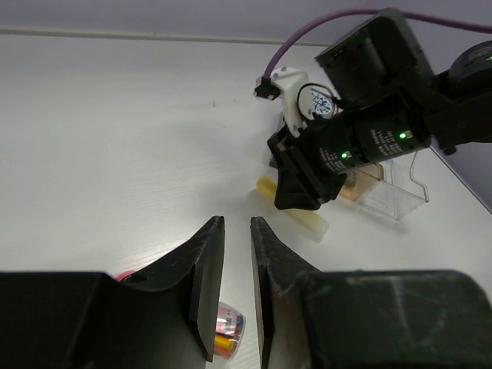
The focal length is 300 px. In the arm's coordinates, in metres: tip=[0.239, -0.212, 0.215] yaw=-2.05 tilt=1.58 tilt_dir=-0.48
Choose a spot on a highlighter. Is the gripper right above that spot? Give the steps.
Highlighter: pixel (310, 221)
Spot straight below the gripper: (181, 329)
Gap right in the image ≈ 0.162 m
Gap up in the image ≈ 0.156 m
Image right, in the arm's axes = (cos(yaw), sin(yaw)) = (cos(-2.05), sin(-2.05)) = (-0.461, -0.887)
Image up, in the arm's axes = (-sin(yaw), cos(yaw)) = (0.887, -0.461)
Move = gap right × image right + gap up × image up = 0.162 × (-0.461, -0.887) + 0.156 × (0.887, -0.461) = (0.064, -0.216) m
New position = tip + move = (0.239, -0.212) + (0.064, -0.216) = (0.303, -0.428) m
Length of the move = √(0.064² + (-0.216)²) = 0.225 m
Lined up (within 0.02 m)? 0.225 ≥ 0.02, so no
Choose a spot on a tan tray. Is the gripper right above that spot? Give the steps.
Tan tray: pixel (361, 184)
Spot straight below the gripper: (181, 329)
Gap right in the image ≈ 0.234 m
Gap up in the image ≈ 0.208 m
Image right, in the arm's axes = (cos(yaw), sin(yaw)) = (cos(-2.05), sin(-2.05)) = (-0.461, -0.887)
Image up, in the arm's axes = (-sin(yaw), cos(yaw)) = (0.887, -0.461)
Move = gap right × image right + gap up × image up = 0.234 × (-0.461, -0.887) + 0.208 × (0.887, -0.461) = (0.077, -0.303) m
New position = tip + move = (0.239, -0.212) + (0.077, -0.303) = (0.316, -0.515) m
Length of the move = √(0.077² + (-0.303)²) = 0.313 m
Lined up (within 0.02 m)? 0.313 ≥ 0.02, so no
